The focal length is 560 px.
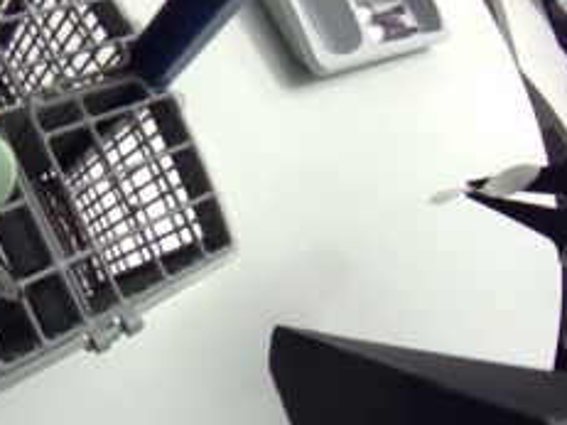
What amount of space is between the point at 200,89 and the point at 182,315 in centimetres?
15.3

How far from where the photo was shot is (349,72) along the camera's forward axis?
1.622ft

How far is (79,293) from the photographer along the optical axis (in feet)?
0.52

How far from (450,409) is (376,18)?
53.4 centimetres

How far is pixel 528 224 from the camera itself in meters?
0.30

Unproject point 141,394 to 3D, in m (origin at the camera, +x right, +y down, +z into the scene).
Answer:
(-0.072, 0.098, 0.280)

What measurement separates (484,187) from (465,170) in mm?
315

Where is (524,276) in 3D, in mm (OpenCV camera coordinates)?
(303, 76, 641)

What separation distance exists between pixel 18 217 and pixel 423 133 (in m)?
0.46

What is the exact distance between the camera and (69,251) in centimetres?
17.6

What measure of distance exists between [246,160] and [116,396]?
0.18m

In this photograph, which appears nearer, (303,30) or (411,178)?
(303,30)

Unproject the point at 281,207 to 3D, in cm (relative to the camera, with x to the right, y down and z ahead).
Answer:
(-0.2, -0.3, 38.6)

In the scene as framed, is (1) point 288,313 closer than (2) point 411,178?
Yes

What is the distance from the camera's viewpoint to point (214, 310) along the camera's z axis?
0.33 meters

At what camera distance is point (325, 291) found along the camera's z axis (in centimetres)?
39.3

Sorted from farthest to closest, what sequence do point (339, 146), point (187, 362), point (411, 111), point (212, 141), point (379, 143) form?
1. point (411, 111)
2. point (379, 143)
3. point (339, 146)
4. point (212, 141)
5. point (187, 362)

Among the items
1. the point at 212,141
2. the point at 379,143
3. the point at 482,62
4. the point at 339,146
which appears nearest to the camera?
the point at 212,141

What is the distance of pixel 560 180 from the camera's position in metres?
0.29

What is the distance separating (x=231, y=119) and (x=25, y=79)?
221 millimetres

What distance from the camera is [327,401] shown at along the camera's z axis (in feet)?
0.31

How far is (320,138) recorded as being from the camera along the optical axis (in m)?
0.44

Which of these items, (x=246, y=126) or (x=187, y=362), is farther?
(x=246, y=126)
